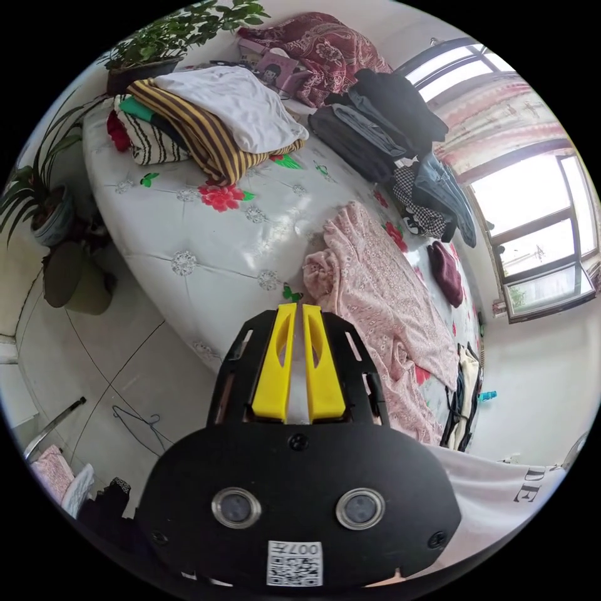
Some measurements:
Pixel [307, 153] to pixel [271, 163], how far?
A. 2.4 cm
B. 9.8 cm
C. 4.9 cm
D. 19.8 cm

D

Distance of pixel [307, 153] from the lens?
A. 30.7 cm
B. 47.5 cm

B

Measured from the camera, is pixel [333, 220] farther than pixel [398, 190]?
A. Yes
B. No

B

Pixel [378, 260] closer than 30 cm to the lens?
A. No
B. Yes

A

How far back from the lens is pixel [318, 205]?
A. 43.5 cm
B. 67.0 cm

A

